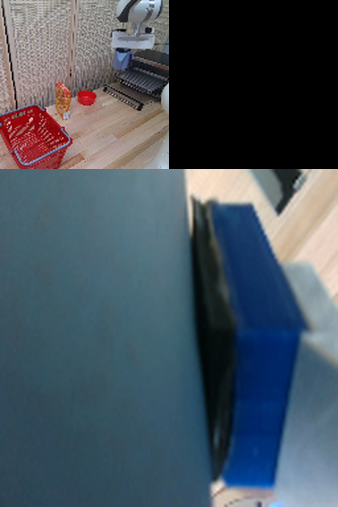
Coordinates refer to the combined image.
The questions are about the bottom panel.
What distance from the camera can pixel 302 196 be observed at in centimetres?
32.7

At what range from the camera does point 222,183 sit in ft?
1.046

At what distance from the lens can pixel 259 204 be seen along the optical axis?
1.083ft

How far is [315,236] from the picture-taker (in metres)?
0.350

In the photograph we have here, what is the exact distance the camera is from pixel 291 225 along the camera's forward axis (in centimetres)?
34.3

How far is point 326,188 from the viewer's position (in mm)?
326

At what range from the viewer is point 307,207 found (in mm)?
335

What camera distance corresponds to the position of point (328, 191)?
1.077 ft
